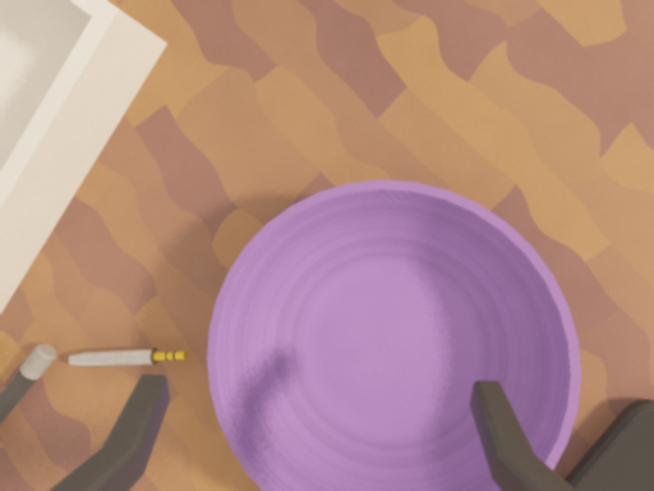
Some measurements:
**Question:** What's farther from the viewpoint: point 574,202 or point 100,385?
**Answer:** point 100,385

**Question:** Give the depth of the plug @ 123,357 relative to the camera. [cm]
**Answer:** roughly 21.9 centimeters

**Question:** closer one? point 115,281 / point 514,256
**Answer:** point 514,256

**Question:** Could you estimate how far point 468,97 is from the camera (cm)?
**Answer:** roughly 19.7 centimeters

